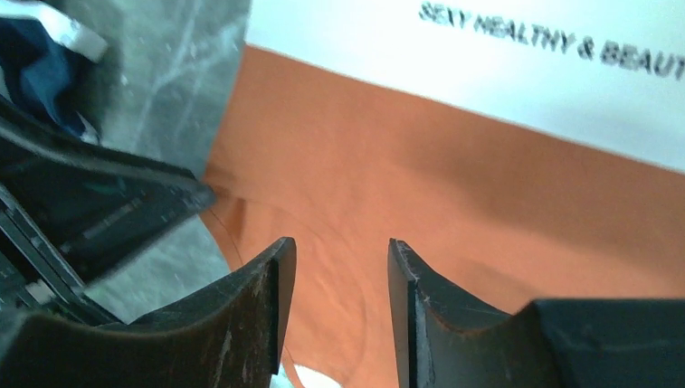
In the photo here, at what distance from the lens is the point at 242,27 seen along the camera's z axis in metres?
0.223

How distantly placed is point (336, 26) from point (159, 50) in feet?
0.411

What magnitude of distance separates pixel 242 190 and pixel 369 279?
0.098 meters

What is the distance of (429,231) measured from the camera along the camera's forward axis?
205 mm

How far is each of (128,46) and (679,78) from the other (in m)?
0.301

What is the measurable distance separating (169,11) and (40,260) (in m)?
0.158

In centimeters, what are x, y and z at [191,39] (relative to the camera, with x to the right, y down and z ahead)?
(-9.1, -9.3, 24.0)

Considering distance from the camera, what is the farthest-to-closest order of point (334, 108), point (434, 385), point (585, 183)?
1. point (334, 108)
2. point (585, 183)
3. point (434, 385)

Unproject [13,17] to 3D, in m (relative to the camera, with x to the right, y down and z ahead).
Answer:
(-0.207, -0.111, 0.254)

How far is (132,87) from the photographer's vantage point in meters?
0.272

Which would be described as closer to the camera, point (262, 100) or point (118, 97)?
point (262, 100)

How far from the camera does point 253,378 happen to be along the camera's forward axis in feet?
0.300

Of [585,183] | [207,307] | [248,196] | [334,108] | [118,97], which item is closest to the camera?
[207,307]

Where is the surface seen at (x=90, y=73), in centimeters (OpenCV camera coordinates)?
(-18.0, -8.6, 28.6)

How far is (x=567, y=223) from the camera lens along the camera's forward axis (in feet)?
0.574

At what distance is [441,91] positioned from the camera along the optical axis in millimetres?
185

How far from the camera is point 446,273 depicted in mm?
205

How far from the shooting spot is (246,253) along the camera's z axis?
0.266 meters

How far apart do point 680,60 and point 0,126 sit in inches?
10.35

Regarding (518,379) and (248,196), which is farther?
(248,196)

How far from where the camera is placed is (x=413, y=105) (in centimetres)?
19.3

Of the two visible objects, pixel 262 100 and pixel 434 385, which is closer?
pixel 434 385

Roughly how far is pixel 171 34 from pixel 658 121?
0.260 meters
